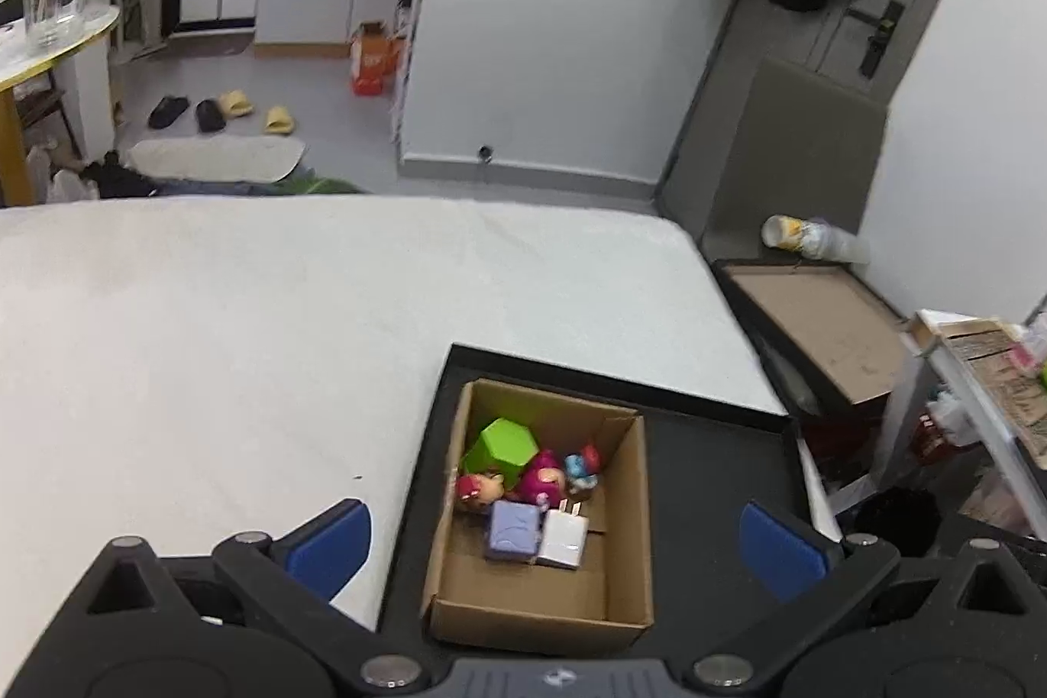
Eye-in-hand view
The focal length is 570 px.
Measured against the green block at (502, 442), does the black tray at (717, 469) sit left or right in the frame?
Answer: Right.
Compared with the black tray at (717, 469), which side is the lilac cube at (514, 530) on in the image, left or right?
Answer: Left.
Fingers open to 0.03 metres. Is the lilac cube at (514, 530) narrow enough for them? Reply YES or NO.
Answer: NO.
